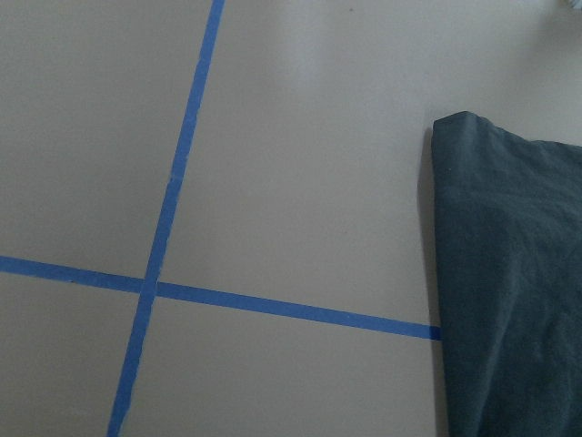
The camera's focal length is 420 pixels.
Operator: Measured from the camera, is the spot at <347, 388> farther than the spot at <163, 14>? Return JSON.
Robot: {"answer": false}
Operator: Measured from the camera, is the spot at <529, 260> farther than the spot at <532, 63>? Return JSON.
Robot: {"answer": false}
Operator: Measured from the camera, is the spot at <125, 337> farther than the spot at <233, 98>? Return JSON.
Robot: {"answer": false}
